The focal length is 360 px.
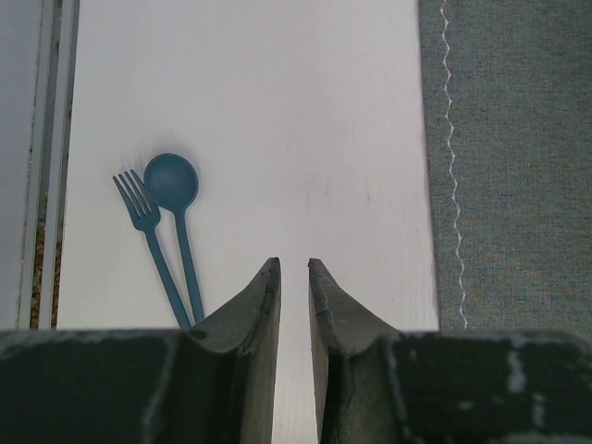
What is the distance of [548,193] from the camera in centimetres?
29.2

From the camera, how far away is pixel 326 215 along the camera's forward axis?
0.962 ft

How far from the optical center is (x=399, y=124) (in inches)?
11.73

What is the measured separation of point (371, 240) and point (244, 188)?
11.1 centimetres

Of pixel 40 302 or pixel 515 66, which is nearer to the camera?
pixel 515 66

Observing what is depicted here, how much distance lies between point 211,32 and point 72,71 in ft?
0.409

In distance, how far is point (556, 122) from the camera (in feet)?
0.973

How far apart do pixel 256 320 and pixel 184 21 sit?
30.9 centimetres

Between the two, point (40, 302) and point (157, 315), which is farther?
point (40, 302)

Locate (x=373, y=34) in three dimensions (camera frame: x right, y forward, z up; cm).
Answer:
(6.3, 30.4, 16.0)

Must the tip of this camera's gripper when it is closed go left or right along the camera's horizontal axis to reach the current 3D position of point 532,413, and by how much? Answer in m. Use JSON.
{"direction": "right", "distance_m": 0.021}

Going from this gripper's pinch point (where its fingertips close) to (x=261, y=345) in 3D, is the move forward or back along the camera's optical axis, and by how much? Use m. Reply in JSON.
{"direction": "back", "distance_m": 0.077}

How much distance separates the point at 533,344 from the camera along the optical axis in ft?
0.108

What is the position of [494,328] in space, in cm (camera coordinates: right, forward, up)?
(15.6, 28.5, -8.5)

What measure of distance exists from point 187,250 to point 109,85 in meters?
0.157

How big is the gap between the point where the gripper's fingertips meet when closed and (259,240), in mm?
146

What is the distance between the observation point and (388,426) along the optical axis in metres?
0.033

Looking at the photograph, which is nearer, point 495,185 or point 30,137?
point 495,185

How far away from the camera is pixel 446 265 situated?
288 mm

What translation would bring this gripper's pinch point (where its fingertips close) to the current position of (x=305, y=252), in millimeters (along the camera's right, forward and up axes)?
(8, 142, -5)

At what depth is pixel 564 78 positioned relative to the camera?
0.299m

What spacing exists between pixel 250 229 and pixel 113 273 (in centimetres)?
11.7

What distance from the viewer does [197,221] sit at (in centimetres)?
29.4

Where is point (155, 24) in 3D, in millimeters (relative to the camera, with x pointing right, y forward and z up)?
(-123, 306, 170)

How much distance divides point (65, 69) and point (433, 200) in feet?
1.119
